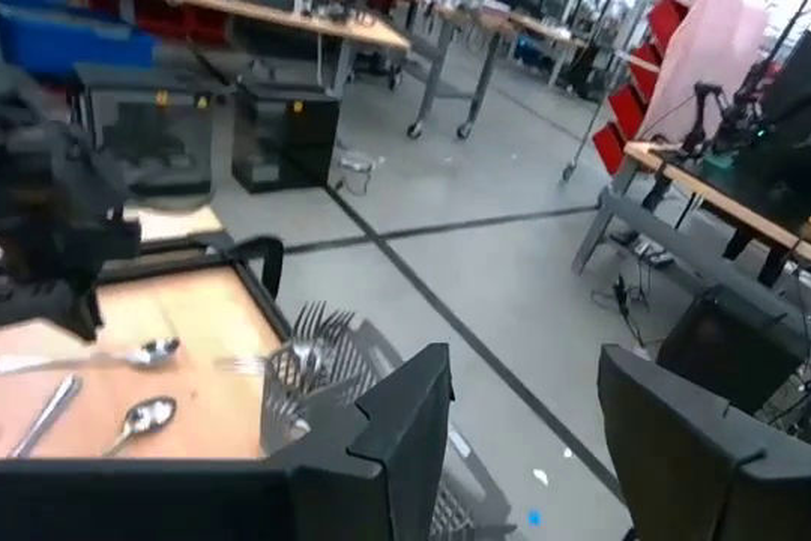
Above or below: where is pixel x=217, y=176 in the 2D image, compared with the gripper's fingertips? Above.
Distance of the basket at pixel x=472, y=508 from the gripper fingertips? Roughly 0.362 m.
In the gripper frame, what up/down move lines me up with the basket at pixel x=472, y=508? Down by 0.283 m.
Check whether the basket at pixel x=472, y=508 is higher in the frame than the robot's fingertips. No.
